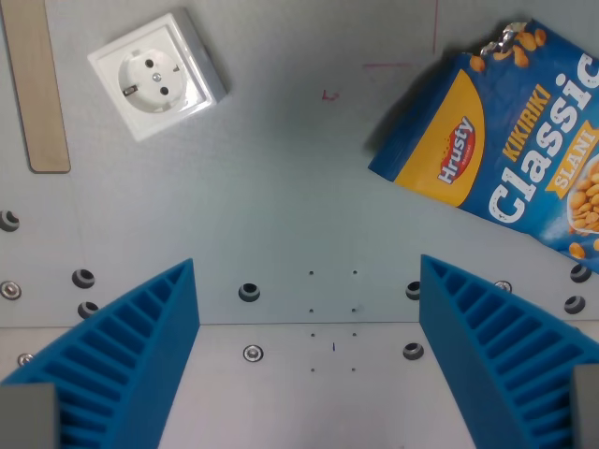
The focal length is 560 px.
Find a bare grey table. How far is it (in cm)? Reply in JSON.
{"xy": [299, 187], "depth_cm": 55.2}
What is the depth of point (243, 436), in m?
0.693
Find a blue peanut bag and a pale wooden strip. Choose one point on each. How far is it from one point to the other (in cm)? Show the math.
Blue peanut bag: pixel (510, 140), depth ~ 49.8 cm
Pale wooden strip: pixel (39, 89), depth ~ 50.3 cm
Difference in the image plane ~ 41.6 cm
Depth difference = 50.3 - 49.8 = 0.5 cm
Distance = sqrt(difference in the image plane**2 + depth difference**2) = sqrt(41.6**2 + 0.5**2) = 41.6 cm
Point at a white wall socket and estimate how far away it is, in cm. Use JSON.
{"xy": [157, 73], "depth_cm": 46.0}
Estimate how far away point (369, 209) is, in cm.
56.5
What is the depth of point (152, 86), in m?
0.465
